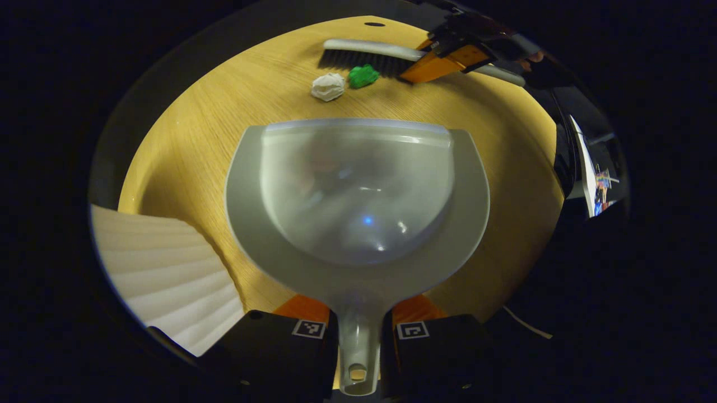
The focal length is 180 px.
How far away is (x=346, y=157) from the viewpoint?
158 mm

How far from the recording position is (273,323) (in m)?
0.061

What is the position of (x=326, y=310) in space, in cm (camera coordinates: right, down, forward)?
(-1.9, 7.2, 8.6)

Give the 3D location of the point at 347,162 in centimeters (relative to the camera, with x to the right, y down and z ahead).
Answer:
(-1.0, -4.3, 15.9)

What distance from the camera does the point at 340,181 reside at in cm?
16.1

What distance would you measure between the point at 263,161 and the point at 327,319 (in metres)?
0.165

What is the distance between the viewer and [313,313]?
8.1 cm

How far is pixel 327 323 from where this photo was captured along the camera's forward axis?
73mm

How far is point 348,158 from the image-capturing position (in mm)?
158

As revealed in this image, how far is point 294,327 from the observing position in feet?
0.202

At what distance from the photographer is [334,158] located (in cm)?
15.8
